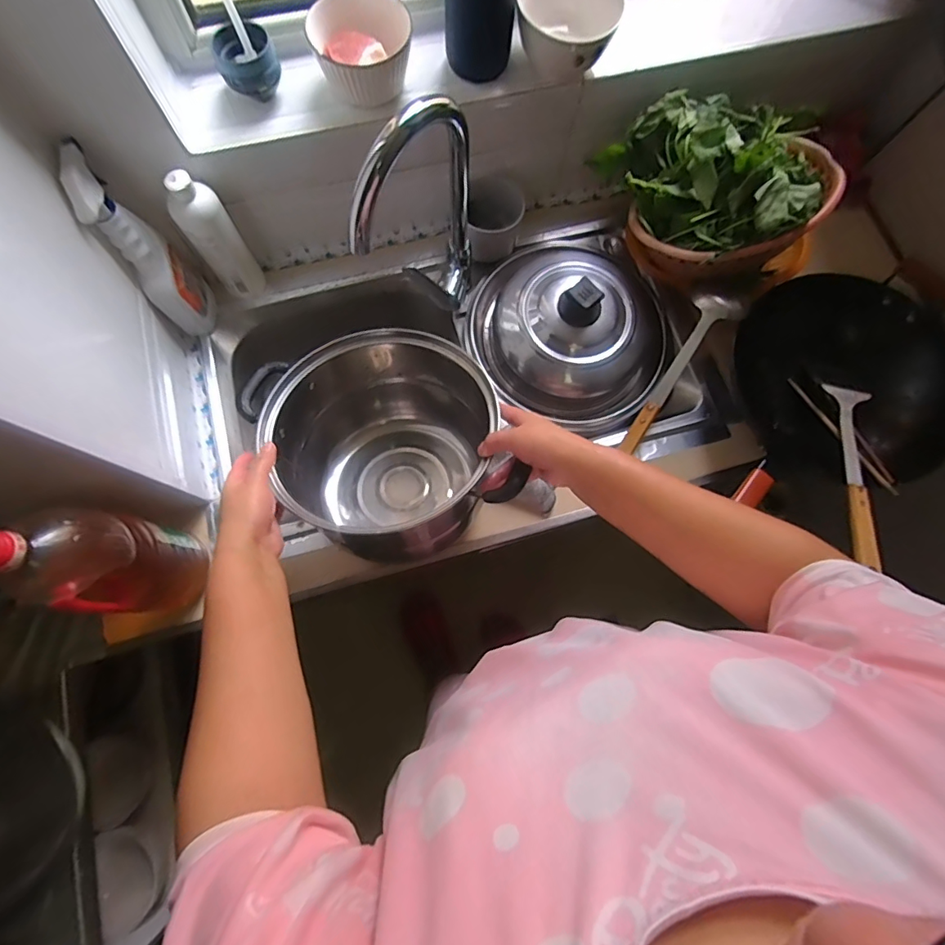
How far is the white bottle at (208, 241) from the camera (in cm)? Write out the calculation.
Edges: (170, 171), (255, 298)
True size ~ 21.5 cm
Size in the image = sqrt((255 - 170)**2 + (298 - 171)**2) = 153 px
Focal length ~ 490 px
Depth = focal length * true size / size in the image = 490 * 21.5 / 153 = 68.9 cm
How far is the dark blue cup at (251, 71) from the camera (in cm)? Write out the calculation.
Edges: (248, 20), (248, 97)
True size ~ 9.3 cm
Size in the image = 97 - 20 = 77 px
Depth = focal length * true size / size in the image = 490 * 9.3 / 77 = 59.2 cm
